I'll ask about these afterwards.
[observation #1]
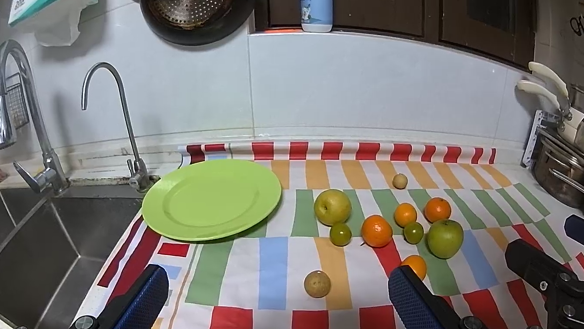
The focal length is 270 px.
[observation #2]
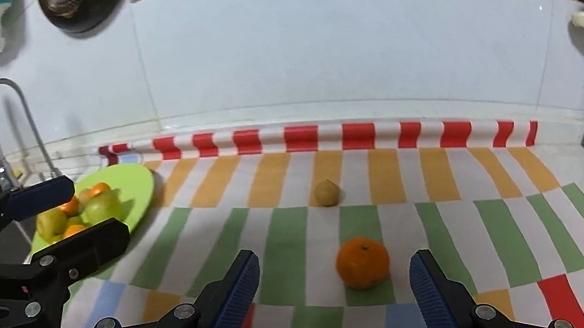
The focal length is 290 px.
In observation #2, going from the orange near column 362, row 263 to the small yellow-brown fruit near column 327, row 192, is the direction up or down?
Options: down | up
up
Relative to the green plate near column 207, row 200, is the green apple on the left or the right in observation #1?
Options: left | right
right
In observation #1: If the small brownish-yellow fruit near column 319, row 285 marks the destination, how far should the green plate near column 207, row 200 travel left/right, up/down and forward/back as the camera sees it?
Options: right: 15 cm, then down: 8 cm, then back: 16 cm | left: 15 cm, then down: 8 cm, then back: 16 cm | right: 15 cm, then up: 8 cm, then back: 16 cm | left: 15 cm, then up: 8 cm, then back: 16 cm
right: 15 cm, then down: 8 cm, then back: 16 cm
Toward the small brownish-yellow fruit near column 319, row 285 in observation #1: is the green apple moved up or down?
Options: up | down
down
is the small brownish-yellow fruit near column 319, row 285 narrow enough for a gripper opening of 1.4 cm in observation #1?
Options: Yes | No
No
